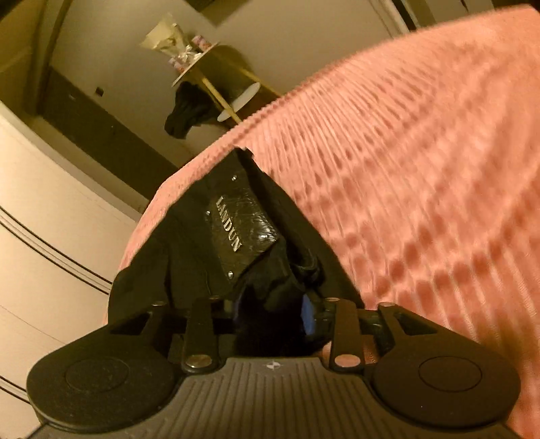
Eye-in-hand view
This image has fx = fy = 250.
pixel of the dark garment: (186, 111)
